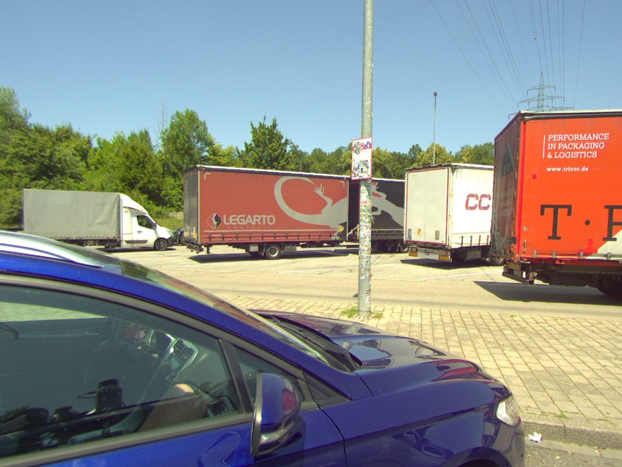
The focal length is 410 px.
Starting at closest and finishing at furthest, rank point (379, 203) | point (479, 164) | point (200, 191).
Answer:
point (479, 164), point (200, 191), point (379, 203)

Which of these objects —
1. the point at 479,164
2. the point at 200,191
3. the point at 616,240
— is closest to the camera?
the point at 616,240

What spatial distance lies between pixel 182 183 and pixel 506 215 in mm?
14676

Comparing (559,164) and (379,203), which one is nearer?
(559,164)

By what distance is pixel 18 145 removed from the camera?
3585 centimetres

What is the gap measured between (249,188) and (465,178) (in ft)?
30.0

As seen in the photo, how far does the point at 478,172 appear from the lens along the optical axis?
11.0 metres

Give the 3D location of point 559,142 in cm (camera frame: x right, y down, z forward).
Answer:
(533, -188, 878)

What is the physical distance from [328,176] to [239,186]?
4687 millimetres

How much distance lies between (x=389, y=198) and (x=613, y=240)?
46.9 ft

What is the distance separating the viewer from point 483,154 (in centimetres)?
1032

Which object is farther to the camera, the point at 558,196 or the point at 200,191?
the point at 200,191

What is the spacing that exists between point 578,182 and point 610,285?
2.22 m

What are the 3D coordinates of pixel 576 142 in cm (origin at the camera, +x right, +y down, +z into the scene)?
(565, -186, 871)

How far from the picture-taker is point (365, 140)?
6348 mm

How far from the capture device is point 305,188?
782 inches

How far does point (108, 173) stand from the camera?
3827cm

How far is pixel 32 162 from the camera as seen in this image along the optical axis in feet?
118

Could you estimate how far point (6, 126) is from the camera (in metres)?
42.0

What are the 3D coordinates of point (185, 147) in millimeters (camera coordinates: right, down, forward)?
(-12491, -8229, 40629)

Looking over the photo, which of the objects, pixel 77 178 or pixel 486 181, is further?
pixel 77 178

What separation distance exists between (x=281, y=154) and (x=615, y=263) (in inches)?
1523

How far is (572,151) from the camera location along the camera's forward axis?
28.7ft
